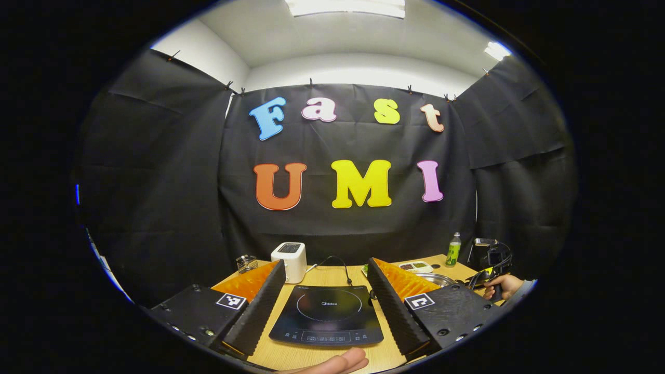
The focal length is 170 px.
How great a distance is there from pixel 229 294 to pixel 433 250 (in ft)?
3.692

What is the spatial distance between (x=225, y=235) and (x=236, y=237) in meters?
0.075

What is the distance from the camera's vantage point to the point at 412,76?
4.362 feet

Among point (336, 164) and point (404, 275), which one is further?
point (336, 164)

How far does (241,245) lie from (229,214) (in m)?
0.221

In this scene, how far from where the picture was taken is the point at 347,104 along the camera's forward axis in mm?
966

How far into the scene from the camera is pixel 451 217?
0.868 m

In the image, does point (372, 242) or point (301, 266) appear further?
point (372, 242)

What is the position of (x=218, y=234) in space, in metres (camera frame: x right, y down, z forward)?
(-0.640, 0.289, 0.759)

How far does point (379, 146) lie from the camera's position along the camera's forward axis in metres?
0.931

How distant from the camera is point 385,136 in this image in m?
0.934

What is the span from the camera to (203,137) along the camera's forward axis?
722 millimetres

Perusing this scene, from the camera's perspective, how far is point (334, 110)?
96.4 cm

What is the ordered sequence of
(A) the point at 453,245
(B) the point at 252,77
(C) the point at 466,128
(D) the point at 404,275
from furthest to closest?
(B) the point at 252,77
(C) the point at 466,128
(A) the point at 453,245
(D) the point at 404,275

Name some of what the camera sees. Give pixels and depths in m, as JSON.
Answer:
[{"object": "white toaster", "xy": [291, 259], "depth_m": 0.559}]

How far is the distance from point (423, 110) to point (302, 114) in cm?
85.4

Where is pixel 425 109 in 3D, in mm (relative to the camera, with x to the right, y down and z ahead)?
(684, -658, 936)

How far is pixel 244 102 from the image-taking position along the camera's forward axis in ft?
3.245
